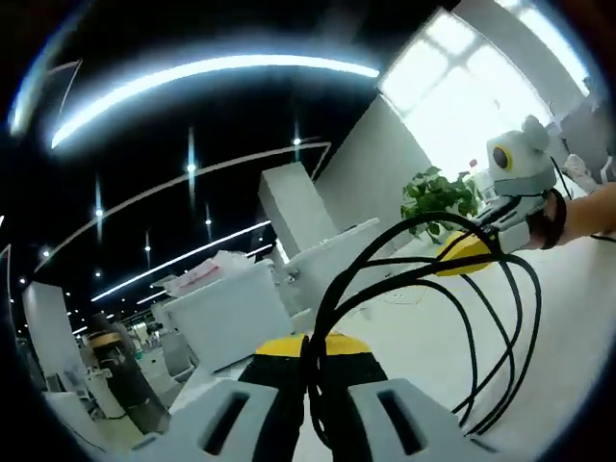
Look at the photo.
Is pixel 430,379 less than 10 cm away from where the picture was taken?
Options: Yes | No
No
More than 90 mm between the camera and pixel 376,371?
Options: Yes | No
No
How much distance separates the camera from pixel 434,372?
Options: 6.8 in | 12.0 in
6.8 in
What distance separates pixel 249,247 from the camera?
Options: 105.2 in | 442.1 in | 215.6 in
215.6 in
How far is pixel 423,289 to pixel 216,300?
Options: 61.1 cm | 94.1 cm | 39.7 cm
61.1 cm
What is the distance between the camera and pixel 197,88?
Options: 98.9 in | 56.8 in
56.8 in
